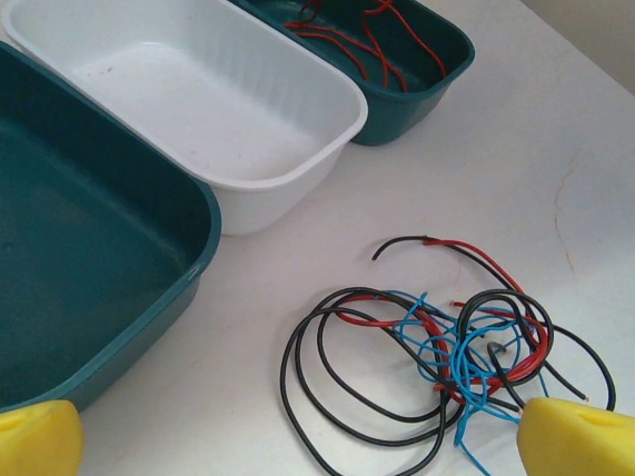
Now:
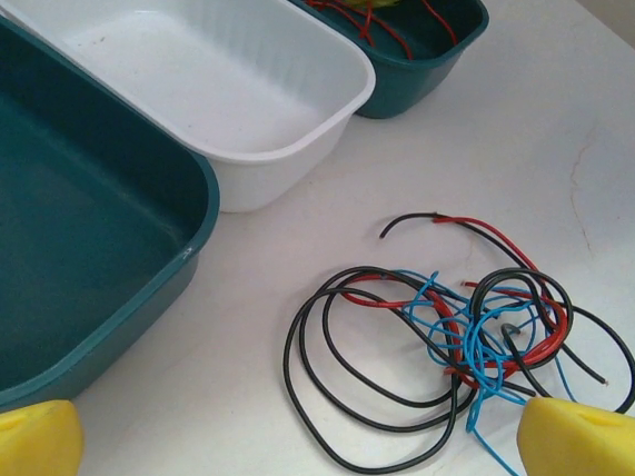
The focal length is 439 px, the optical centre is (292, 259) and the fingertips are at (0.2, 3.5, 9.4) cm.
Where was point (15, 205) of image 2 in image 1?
[24, 226]
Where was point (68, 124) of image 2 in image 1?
[77, 150]
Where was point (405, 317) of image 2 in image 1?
[396, 336]
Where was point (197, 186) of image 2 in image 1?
[199, 211]
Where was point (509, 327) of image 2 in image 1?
[495, 345]
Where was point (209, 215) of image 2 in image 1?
[211, 238]
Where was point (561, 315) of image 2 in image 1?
[542, 334]
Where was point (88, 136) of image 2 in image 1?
[96, 162]
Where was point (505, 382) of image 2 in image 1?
[490, 397]
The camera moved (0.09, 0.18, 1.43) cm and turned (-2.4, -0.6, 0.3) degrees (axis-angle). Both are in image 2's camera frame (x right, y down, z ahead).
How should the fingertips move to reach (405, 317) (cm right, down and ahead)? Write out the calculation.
In image 1: (396, 336)
Lens distortion: small
Without the rotation = (396, 336) rotated by (2.4, 0.6, -0.3) degrees = (401, 317)
Shift in x = 401 - 405 = -4 px, too small to triangulate
Depth ≈ 25.4 cm
Right of the camera = (x - centre x) * depth / focal length = (405 - 292) * 25.4 / 439 = 6.5 cm
Down from the camera = (y - centre y) * depth / focal length = (317 - 259) * 25.4 / 439 = 3.4 cm
From the fingertips = (right, down, depth) - fingertips = (6.5, 3.4, 25.4) - (0.2, 3.5, 9.4) = (6.3, -0.1, 16.0) cm
If I closed now, would that point be between the fingertips? no
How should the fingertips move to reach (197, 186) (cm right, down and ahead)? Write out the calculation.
In image 1: (199, 211)
Lens distortion: small
Without the rotation = (199, 211) rotated by (2.4, 0.6, -0.3) degrees = (203, 193)
Shift in y = 193 - 186 = 7 px, too small to triangulate
Depth ≈ 23.2 cm
Right of the camera = (x - centre x) * depth / focal length = (197 - 292) * 23.2 / 439 = -5.0 cm
Down from the camera = (y - centre y) * depth / focal length = (186 - 259) * 23.2 / 439 = -3.9 cm
From the fingertips = (right, down, depth) - fingertips = (-5.0, -3.9, 23.2) - (0.2, 3.5, 9.4) = (-5.2, -7.4, 13.8) cm
If I closed now, would that point be between the fingertips? no
